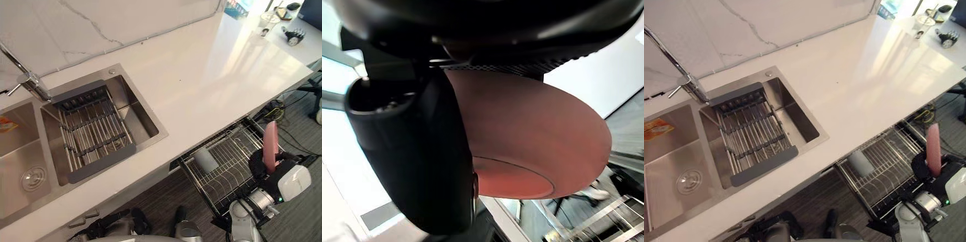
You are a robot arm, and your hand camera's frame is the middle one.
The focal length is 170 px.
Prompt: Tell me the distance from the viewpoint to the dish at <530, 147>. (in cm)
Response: approx. 8.3 centimetres

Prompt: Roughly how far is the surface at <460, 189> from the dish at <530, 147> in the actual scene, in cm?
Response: approx. 3.9 centimetres

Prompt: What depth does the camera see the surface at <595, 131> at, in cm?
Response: approx. 9.2 centimetres

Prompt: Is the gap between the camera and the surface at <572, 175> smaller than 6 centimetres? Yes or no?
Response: no

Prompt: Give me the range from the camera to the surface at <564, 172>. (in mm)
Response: approx. 94 millimetres

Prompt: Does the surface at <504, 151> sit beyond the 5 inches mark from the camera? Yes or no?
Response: no

